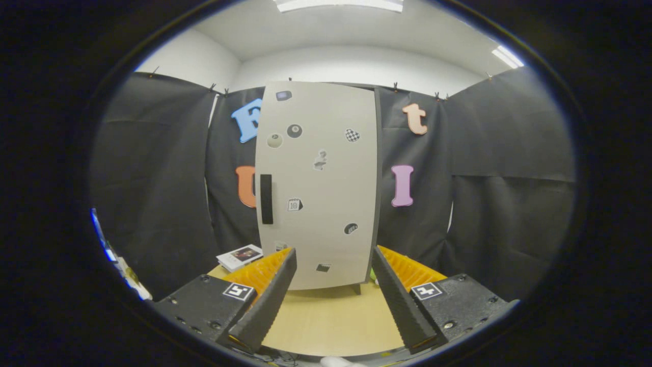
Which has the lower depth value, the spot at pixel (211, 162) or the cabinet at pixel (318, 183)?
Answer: cabinet at pixel (318, 183)
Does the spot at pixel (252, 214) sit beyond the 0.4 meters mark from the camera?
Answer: yes
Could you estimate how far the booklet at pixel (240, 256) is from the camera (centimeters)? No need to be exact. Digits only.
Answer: 72
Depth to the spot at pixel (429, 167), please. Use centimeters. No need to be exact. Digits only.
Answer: 102
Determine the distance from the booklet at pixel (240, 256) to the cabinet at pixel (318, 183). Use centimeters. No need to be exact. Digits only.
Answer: 68
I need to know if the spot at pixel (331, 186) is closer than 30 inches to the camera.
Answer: yes
